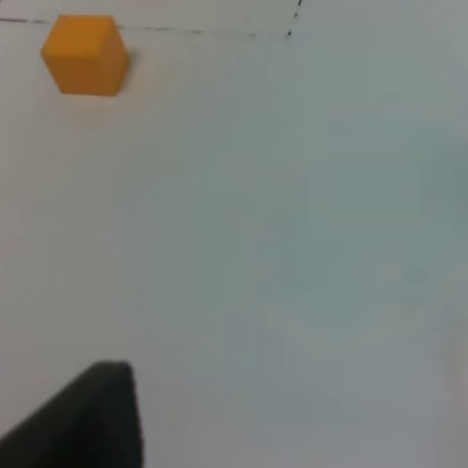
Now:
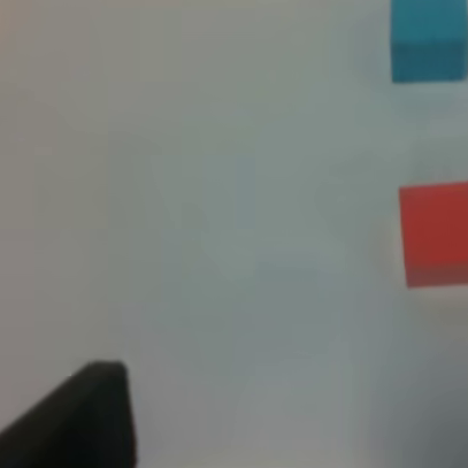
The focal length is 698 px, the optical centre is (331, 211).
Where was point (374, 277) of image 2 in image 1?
[444, 392]
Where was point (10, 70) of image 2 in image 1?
[148, 128]
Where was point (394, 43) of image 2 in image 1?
out of view
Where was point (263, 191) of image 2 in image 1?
[352, 284]
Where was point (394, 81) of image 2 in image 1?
out of view
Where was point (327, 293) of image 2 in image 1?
[395, 396]
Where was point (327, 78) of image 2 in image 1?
[431, 197]
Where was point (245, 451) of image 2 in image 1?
out of view
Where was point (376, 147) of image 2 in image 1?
[467, 269]
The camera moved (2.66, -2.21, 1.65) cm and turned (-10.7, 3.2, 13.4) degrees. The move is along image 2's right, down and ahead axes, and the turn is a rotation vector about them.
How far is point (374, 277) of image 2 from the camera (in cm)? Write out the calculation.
Same point in image 1: (444, 392)
Lens distortion: small
Corrected for the turn = (444, 392) rotated by (10.7, -3.2, -13.4) degrees = (425, 233)
Parallax in x = 425 − 374 = 51 px
Pixels from centre = 425 − 331 = 94 px
Depth = (focal length × move right − pixels from centre × move ahead) / parallax = (698 × 2.66 − 94 × 1.65) / 51 = (1856.68 − 155.1) / 51 = 1701.58 / 51 = 33.4 cm
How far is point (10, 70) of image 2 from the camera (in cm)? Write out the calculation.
Same point in image 1: (148, 128)
Lens distortion: too large to triangulate
Depth by eye ≈ 41.9 cm
